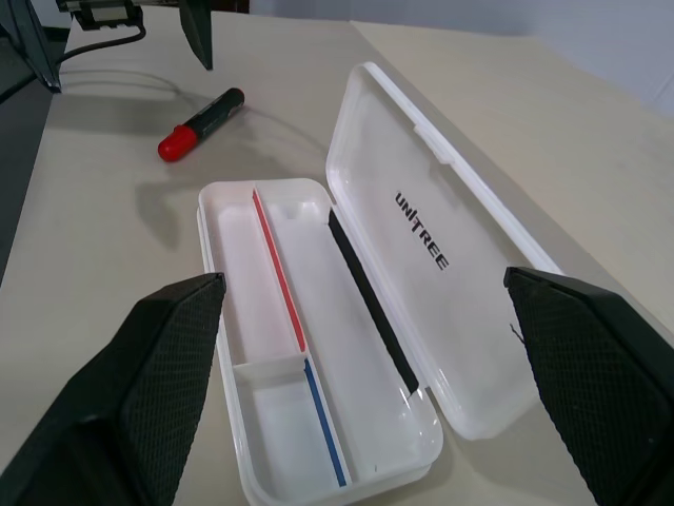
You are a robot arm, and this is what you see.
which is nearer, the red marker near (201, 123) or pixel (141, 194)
pixel (141, 194)
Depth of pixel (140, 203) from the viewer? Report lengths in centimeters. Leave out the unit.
28.0
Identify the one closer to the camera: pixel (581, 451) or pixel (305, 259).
pixel (581, 451)
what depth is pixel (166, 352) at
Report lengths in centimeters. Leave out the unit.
6.7
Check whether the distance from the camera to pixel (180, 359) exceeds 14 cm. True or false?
False.
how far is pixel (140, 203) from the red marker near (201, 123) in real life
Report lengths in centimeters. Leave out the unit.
9.4
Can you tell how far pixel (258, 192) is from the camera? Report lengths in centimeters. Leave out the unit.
28.6
